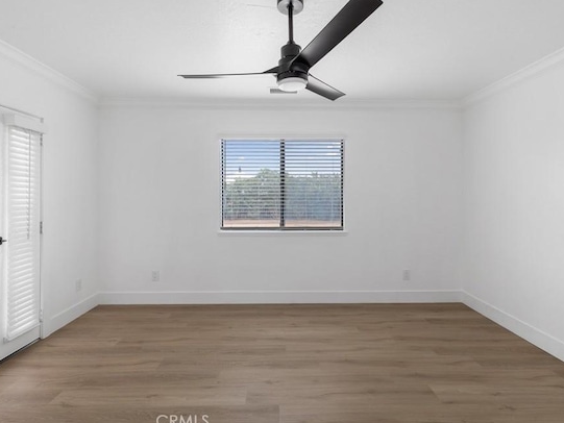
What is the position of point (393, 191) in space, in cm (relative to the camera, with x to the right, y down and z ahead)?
(139, -25, 407)

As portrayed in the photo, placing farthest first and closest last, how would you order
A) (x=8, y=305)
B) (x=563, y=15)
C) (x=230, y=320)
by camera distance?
(x=230, y=320), (x=8, y=305), (x=563, y=15)

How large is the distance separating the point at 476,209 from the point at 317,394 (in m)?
2.87

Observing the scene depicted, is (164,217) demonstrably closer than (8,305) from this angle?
No

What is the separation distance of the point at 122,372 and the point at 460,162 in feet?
13.7

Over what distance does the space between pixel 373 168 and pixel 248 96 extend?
1749 mm

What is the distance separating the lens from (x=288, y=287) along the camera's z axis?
410 cm

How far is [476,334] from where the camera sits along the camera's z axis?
3.15 metres

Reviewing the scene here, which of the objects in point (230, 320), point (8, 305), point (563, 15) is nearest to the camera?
point (563, 15)

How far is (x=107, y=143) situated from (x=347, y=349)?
3.56 m

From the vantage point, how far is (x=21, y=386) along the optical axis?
2322 mm

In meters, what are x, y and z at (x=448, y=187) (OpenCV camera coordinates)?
(2.08, -0.31, 4.07)

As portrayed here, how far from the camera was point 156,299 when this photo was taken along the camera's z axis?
13.3ft

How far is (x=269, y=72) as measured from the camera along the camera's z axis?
2004 mm

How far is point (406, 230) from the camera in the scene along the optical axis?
4.08 meters

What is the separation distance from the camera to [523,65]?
2.88m

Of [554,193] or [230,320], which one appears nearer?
[554,193]

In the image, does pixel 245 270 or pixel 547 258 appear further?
pixel 245 270

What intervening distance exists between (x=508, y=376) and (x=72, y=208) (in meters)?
4.26

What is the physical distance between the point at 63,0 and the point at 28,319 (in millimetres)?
2555

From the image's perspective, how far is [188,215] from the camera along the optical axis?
4061 mm

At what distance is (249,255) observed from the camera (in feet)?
13.4

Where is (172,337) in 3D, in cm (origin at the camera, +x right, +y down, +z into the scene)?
(-104, 119, 313)
